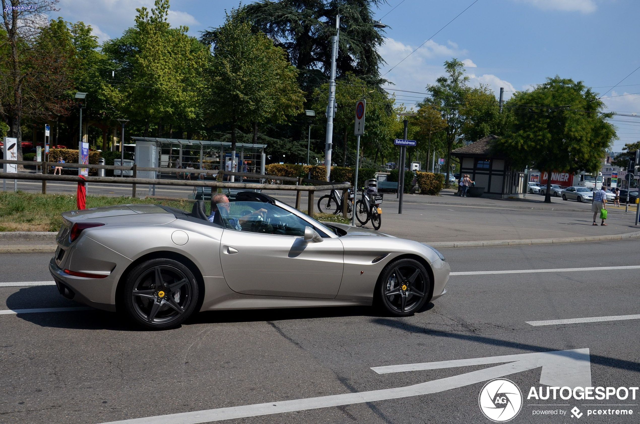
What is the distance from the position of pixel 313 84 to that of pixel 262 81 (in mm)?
18980

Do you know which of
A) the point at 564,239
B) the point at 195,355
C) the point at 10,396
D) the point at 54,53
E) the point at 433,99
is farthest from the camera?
the point at 433,99

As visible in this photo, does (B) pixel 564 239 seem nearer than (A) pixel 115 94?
Yes

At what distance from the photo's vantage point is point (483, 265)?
33.7 ft

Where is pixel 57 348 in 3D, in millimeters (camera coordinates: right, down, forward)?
(-2140, 1114, 4496)

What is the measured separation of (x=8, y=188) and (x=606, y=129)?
40.2 m

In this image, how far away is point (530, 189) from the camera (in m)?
67.8

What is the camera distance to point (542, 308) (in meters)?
6.94

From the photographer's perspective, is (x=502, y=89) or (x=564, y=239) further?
(x=502, y=89)

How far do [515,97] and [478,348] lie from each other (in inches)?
1983

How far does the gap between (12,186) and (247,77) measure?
1178 cm

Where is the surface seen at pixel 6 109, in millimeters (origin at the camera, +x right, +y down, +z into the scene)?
(-20247, -6619, 35594)

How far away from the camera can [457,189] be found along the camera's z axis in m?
54.9

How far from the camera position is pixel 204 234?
17.2 ft

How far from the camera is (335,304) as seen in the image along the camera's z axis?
5.87m

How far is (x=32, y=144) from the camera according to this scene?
256ft

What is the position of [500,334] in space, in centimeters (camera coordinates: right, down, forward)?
(185, 126, 566)

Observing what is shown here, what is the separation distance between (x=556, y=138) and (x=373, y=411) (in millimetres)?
42878

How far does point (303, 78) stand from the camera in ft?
152

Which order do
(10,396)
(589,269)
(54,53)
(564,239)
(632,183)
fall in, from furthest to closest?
(632,183) → (54,53) → (564,239) → (589,269) → (10,396)

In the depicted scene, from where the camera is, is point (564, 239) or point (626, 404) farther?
point (564, 239)

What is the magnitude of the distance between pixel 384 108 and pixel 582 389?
43.0m

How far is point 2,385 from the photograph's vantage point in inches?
145
